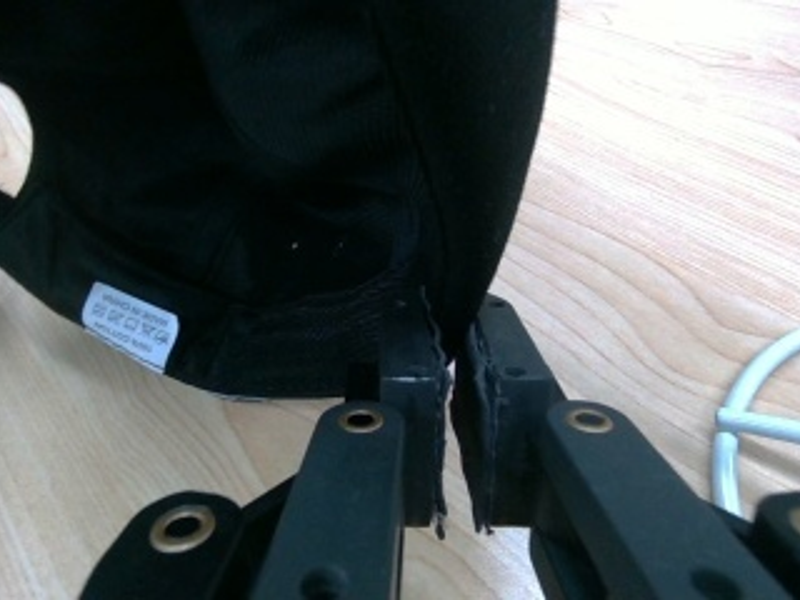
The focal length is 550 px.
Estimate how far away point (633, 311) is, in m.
0.17
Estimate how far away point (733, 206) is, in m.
0.20
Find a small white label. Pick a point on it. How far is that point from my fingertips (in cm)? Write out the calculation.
Where the fingertips would meet: at (437, 331), depth ≈ 11.2 cm
Small white label: at (128, 326), depth ≈ 16.6 cm
Forward = object depth - fingertip depth = 16.6 - 11.2 = 5.4 cm
Right of the fingertips ≈ -9.0 cm
Down from the fingertips ≈ 0.2 cm
Total distance = √(forward² + right² + down²) = √(5.4² + (-9.0)² + 0.2²) = 10.5 cm
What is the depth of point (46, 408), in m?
0.18
